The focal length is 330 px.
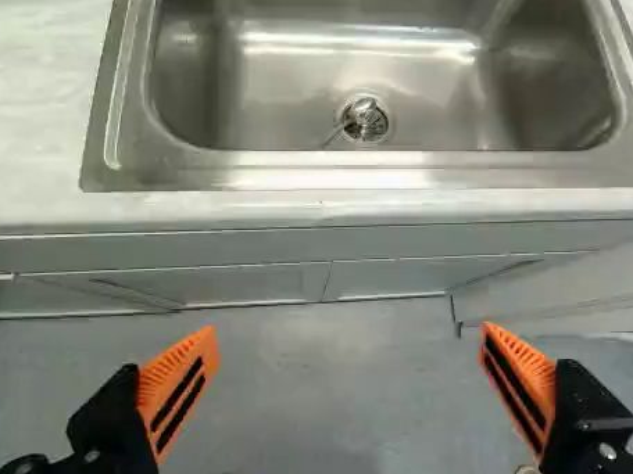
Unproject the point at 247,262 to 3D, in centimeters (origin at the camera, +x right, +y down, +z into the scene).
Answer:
(-10.0, 4.0, 50.5)

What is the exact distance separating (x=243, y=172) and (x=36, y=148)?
0.197 m

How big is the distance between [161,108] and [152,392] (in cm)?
33.4

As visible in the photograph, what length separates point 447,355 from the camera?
1125 mm

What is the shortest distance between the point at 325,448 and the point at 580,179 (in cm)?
104.8

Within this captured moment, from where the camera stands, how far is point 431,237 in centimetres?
42.0

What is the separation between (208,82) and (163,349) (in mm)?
889

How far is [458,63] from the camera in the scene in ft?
2.134

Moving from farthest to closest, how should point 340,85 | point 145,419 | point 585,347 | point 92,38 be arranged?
point 585,347
point 340,85
point 92,38
point 145,419

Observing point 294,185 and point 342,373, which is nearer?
point 294,185

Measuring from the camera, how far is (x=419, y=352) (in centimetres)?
112.7

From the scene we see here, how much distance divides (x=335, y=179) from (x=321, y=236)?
0.252ft

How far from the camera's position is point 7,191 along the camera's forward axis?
332 millimetres

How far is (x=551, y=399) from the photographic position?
110 mm

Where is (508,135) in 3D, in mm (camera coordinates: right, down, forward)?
(343, -181, 570)

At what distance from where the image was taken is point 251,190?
1.097ft

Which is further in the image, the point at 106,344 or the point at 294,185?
the point at 106,344

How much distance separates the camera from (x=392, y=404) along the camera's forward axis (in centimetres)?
107.2

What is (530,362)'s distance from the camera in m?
0.129

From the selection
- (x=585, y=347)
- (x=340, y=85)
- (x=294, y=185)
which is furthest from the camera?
(x=585, y=347)

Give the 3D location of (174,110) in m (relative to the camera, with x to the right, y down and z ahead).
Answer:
(-0.165, -0.148, 0.415)

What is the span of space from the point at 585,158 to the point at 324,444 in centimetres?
105.8

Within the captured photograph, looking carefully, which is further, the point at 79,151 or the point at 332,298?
the point at 332,298
